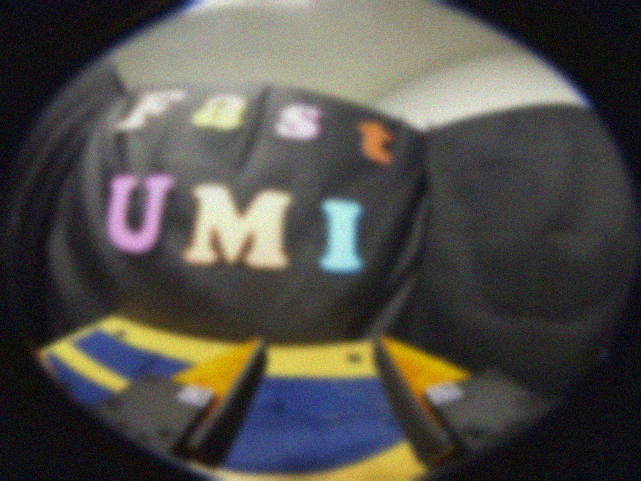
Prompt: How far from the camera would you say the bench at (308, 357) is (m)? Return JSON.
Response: {"value_m": 0.621}

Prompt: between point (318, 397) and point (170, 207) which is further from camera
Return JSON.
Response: {"value": "point (170, 207)"}

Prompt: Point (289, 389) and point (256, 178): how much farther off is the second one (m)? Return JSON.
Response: {"value_m": 0.248}

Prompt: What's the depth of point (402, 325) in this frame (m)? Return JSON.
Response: {"value_m": 0.925}

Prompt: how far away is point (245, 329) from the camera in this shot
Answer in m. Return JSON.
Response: {"value_m": 0.614}

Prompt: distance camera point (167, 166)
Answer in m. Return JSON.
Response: {"value_m": 0.536}

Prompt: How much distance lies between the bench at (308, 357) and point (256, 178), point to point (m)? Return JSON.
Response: {"value_m": 0.715}

